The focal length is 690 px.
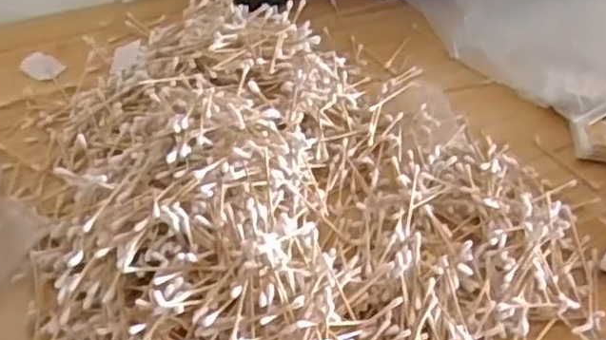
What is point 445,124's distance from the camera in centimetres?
65.8

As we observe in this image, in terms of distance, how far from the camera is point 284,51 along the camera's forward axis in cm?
65.4

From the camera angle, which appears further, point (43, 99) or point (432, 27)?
point (432, 27)

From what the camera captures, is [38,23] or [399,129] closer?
[399,129]

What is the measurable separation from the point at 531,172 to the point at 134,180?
0.353 metres

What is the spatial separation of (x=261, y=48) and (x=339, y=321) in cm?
27.6

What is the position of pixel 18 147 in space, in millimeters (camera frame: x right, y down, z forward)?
(-254, -21, 636)

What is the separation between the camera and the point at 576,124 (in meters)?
0.658

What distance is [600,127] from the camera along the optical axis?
0.657m

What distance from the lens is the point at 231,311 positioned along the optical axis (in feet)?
1.587

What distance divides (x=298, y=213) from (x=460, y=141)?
19.2cm

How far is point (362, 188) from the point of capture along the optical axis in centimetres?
61.1

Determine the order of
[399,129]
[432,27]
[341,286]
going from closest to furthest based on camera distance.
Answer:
[341,286] → [399,129] → [432,27]

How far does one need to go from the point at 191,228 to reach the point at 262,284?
0.071 meters

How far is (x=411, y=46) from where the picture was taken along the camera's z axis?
773 mm

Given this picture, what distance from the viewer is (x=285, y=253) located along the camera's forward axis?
519 millimetres

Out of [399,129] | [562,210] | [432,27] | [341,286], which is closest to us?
[341,286]

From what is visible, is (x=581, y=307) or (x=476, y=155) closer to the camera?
(x=581, y=307)

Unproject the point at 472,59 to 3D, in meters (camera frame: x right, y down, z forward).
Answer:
(0.186, -0.122, 0.741)

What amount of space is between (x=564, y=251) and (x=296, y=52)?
301 millimetres

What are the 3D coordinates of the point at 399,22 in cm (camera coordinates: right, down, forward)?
(11.5, -17.6, 80.7)

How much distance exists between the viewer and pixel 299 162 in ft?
1.894

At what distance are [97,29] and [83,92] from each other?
139mm
